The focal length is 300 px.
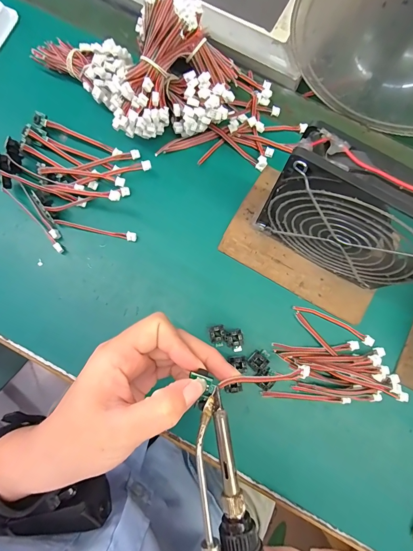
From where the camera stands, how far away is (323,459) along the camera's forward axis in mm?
252

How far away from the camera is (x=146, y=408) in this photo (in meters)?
0.159

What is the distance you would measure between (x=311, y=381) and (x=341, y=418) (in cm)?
3.9

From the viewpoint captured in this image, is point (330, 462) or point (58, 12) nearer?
point (330, 462)

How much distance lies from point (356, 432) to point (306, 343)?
84 mm

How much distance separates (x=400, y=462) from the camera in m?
0.252

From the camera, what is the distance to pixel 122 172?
282 mm

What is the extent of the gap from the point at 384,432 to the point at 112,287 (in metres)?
0.268

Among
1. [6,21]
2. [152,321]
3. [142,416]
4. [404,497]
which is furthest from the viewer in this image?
[6,21]

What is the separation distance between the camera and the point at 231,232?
0.280 m

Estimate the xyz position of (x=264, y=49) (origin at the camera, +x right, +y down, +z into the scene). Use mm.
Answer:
(59, -230, 304)

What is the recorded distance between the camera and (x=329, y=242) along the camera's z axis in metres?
0.226

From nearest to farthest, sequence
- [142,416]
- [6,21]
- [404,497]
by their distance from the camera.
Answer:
1. [142,416]
2. [404,497]
3. [6,21]

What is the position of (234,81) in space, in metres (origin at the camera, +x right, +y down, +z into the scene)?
(0.028, -0.190, 0.294)

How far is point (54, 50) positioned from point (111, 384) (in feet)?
1.033

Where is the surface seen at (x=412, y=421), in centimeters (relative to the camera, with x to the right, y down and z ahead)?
(17.7, 12.5, 25.6)

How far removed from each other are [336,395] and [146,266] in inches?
7.90

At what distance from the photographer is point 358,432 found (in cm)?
25.5

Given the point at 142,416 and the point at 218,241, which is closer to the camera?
the point at 142,416

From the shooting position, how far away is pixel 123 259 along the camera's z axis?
0.277 meters

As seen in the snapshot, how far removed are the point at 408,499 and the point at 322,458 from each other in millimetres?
76

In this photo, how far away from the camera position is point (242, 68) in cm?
31.1

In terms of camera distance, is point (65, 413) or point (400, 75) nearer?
point (65, 413)
